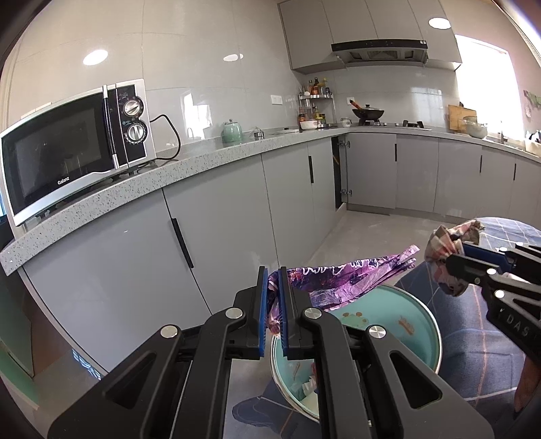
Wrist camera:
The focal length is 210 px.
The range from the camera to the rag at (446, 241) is 130mm.
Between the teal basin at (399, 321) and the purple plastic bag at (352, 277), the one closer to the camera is the purple plastic bag.
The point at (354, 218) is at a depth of 1742mm.
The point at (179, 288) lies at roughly 510mm from the camera.
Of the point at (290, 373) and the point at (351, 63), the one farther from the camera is the point at (351, 63).
